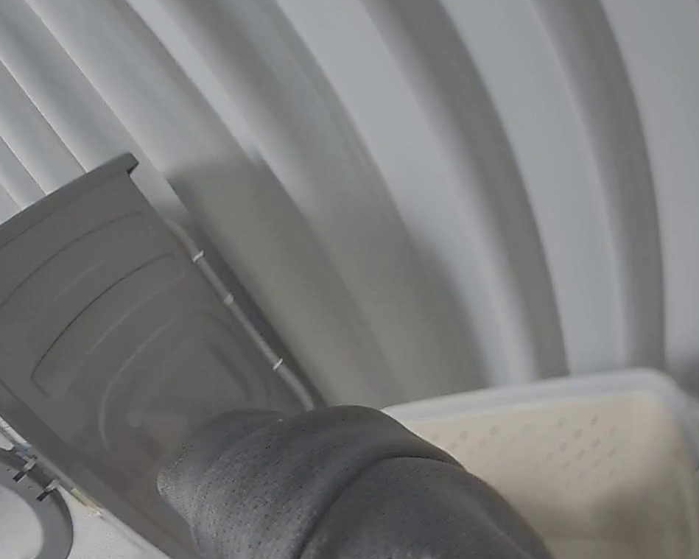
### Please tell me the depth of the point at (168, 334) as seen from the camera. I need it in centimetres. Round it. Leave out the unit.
53

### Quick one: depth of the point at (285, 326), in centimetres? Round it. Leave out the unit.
80

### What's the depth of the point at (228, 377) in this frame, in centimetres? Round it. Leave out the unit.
60

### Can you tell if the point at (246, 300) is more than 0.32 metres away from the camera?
yep

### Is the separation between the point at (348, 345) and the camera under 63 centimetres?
nope

